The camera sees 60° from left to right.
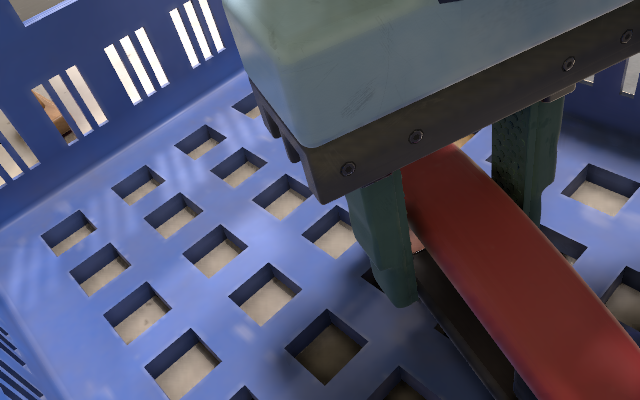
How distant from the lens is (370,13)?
122 millimetres

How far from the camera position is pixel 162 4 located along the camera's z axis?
1.131 ft

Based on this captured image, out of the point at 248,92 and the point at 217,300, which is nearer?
the point at 217,300

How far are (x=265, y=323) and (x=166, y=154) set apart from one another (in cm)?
15.5

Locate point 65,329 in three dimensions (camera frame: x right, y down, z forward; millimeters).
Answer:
(-124, 63, 270)

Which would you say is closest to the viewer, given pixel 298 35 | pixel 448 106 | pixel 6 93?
pixel 298 35

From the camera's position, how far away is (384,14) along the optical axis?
0.401 ft

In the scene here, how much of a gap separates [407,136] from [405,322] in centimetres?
11.2

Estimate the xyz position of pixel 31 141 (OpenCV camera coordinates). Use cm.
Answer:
(-17.0, -3.4, 32.6)

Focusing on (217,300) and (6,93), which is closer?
(217,300)

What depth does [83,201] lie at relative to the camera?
33.8cm

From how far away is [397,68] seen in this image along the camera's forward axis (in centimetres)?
13.1

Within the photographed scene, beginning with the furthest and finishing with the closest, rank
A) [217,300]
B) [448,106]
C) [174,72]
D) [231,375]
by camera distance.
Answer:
[174,72] > [217,300] > [231,375] > [448,106]

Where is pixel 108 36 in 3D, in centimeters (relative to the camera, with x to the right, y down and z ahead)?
(-12.6, -9.8, 33.0)

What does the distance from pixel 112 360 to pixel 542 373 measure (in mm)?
184

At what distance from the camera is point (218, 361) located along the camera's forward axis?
0.254 m

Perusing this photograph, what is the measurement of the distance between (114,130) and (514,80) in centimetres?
27.9

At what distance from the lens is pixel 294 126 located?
5.23 inches

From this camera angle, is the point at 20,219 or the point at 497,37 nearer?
the point at 497,37

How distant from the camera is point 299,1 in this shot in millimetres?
132

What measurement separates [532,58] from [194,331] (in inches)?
7.23

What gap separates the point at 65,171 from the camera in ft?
1.141

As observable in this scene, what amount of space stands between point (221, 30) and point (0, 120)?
216mm
